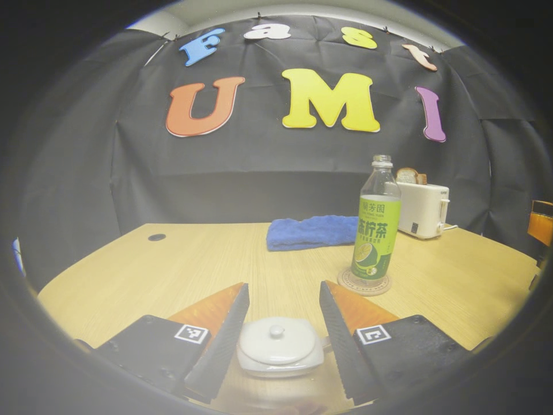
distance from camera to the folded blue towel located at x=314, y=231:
40 centimetres
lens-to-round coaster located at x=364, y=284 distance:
22 centimetres
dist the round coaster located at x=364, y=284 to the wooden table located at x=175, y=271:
30 centimetres
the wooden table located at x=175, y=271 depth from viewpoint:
26 centimetres
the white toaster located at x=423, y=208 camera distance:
34 centimetres
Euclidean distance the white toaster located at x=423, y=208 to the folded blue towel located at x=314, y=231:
29 centimetres
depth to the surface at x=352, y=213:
56 centimetres
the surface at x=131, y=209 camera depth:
56 centimetres
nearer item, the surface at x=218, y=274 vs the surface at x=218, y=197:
The surface at x=218, y=274
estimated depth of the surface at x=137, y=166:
54 centimetres
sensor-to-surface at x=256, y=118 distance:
53 centimetres
